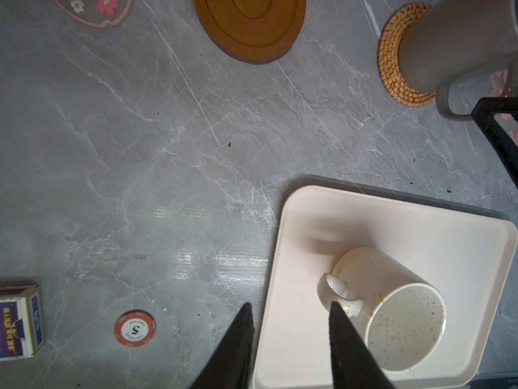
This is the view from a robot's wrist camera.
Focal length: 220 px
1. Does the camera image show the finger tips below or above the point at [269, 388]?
The finger tips appear above the point at [269, 388] in the camera image.
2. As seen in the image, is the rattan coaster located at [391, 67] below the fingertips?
No.
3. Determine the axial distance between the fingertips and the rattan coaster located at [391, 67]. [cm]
23.0 cm or so.
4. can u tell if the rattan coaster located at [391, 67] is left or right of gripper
Should be right.
